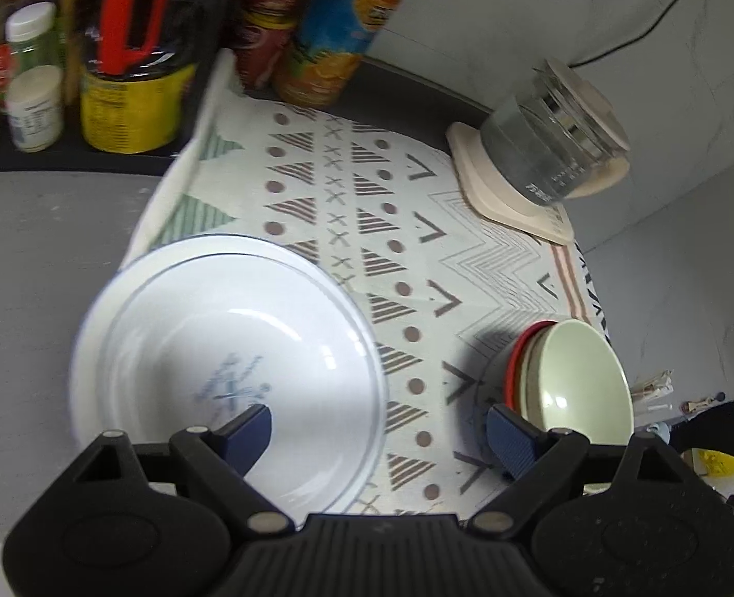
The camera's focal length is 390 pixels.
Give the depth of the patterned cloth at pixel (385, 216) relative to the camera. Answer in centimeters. 38.2 centimeters.
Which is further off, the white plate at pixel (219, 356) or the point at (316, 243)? The point at (316, 243).
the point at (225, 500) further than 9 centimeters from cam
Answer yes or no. No.
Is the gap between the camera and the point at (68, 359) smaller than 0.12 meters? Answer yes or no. No.
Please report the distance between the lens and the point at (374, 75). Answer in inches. 17.0 inches.
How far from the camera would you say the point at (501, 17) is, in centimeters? 37.0 centimeters.
